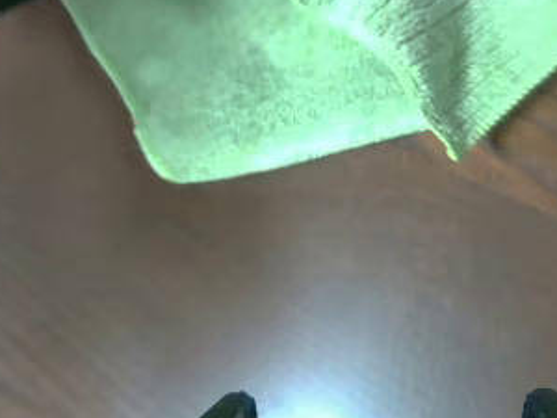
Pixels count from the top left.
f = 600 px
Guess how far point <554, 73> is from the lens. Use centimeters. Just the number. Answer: 21.9
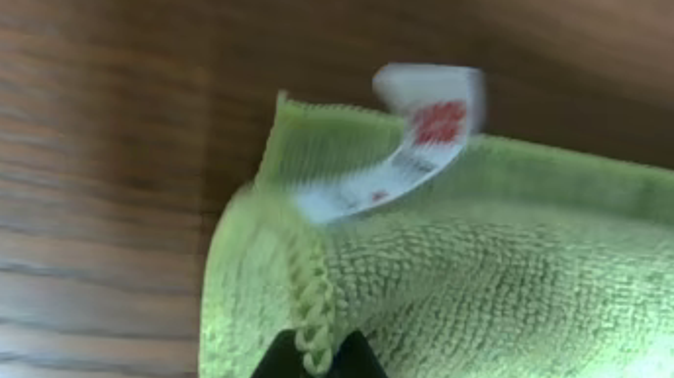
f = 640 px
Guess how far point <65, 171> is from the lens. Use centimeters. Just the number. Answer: 15.3
